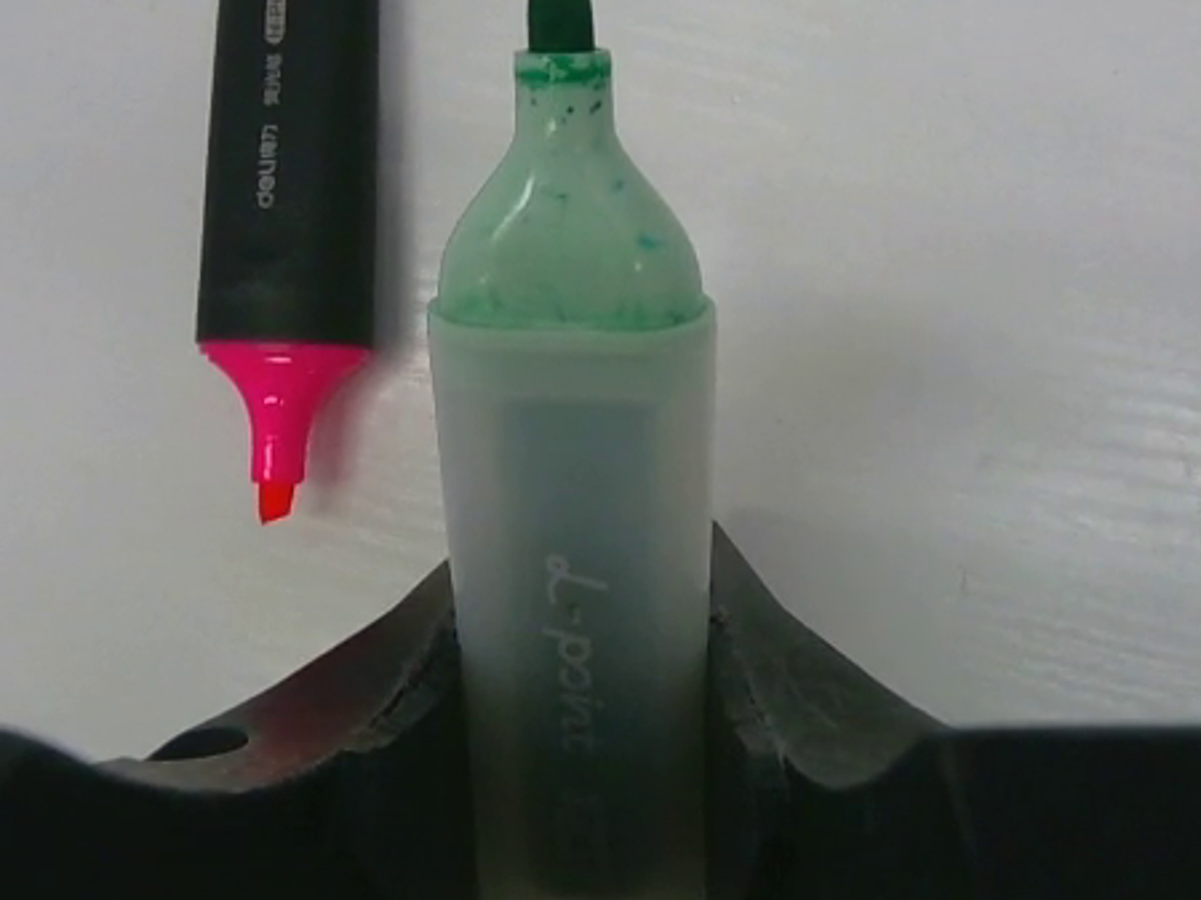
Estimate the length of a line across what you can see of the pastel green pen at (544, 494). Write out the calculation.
Actual size ≈ 2.3 cm
Edges: (444, 494), (708, 494)
Apparent size = 708 - 444 = 264 px
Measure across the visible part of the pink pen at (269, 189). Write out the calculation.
Actual size ≈ 2.5 cm
Edges: (207, 186), (375, 196)
Apparent size = sqrt((375 - 207)^2 + (196 - 186)^2) = 168 px
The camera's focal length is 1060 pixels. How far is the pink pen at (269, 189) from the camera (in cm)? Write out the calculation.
Depth = focal length * actual size / apparent size = 1060 * 2.5 / 168 = 15.8 cm
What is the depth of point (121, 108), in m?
0.176
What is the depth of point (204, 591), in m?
0.175
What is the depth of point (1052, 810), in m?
0.032
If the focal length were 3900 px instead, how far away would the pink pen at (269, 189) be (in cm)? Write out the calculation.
Depth = focal length * actual size / apparent size = 3900 * 2.5 / 168 = 58.0 cm
